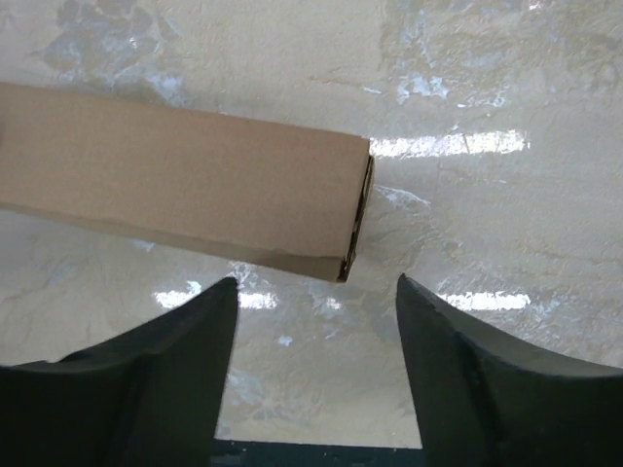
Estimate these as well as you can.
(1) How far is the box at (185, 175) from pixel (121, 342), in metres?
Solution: 0.080 metres
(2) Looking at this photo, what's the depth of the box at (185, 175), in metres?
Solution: 0.147 metres
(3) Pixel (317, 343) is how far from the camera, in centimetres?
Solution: 24.8 centimetres
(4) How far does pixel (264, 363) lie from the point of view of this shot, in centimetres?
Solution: 25.4 centimetres
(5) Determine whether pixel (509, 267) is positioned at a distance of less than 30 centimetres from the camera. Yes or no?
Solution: yes
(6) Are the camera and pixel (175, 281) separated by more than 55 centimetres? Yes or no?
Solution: no
